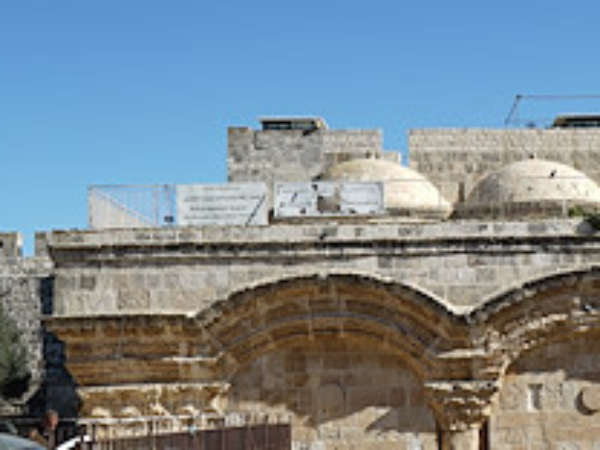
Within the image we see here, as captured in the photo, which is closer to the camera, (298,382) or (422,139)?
(298,382)

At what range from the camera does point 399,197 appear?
65.5 ft

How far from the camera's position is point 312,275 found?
16.0m

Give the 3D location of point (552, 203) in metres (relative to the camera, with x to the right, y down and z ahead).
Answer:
(3.74, -0.35, 18.61)

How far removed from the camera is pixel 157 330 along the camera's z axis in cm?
1614

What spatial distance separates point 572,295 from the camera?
15560 mm

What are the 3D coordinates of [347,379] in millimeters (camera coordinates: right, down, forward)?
(607, 1982, 16329)

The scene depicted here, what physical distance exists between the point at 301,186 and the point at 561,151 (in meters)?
6.89

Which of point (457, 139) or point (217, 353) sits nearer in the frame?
point (217, 353)

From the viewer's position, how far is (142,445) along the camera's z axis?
887cm

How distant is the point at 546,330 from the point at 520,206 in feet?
11.4

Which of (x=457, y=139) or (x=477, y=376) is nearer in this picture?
(x=477, y=376)

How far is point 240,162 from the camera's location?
1031 inches

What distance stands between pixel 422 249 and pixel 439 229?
0.34 metres

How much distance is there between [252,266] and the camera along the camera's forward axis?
16.4m

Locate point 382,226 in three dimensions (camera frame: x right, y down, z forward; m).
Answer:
(1.05, 0.01, 16.20)

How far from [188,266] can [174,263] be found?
182 mm

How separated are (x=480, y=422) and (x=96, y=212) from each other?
5.69m

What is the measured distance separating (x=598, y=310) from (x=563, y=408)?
4.45ft

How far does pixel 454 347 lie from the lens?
1567 cm

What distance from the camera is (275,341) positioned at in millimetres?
16349
